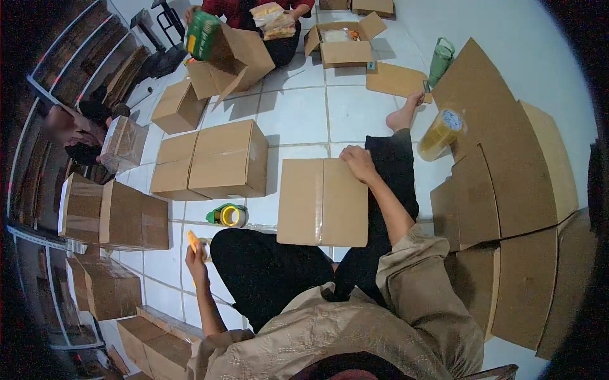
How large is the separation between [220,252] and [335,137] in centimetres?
56.9

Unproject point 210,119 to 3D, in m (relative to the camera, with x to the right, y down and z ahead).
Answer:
(-0.465, -0.339, 0.834)

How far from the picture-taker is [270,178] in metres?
0.725

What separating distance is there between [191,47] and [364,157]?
803 mm

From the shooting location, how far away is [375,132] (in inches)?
27.88

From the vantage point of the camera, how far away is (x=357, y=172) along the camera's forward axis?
1.406ft

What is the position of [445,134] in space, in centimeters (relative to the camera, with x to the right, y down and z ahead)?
(43.4, -16.8, 47.5)

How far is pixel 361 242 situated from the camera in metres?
0.449

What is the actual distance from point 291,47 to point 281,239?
0.976 metres

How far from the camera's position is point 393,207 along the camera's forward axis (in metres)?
0.380

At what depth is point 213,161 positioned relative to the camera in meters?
0.570

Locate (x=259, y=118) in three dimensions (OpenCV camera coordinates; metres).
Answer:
(-0.203, -0.309, 0.805)

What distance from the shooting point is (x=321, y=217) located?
0.475 meters

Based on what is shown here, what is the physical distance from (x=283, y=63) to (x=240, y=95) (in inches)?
11.71

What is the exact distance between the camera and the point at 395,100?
736 millimetres

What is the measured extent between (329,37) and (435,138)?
2.327 ft

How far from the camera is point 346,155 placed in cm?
45.8

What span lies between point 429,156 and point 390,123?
0.196 metres
